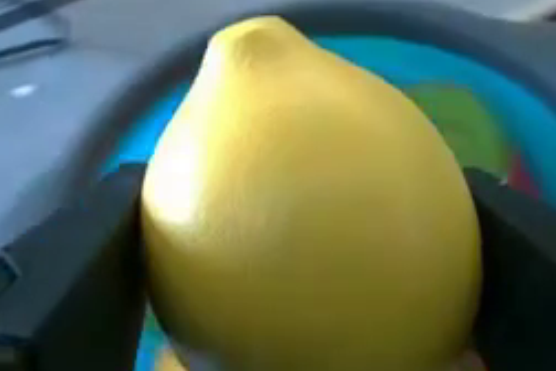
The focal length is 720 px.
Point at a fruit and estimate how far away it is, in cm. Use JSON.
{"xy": [309, 228], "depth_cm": 7.7}
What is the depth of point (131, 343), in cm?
9.0
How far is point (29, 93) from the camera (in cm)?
177.7
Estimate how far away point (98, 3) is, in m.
1.95
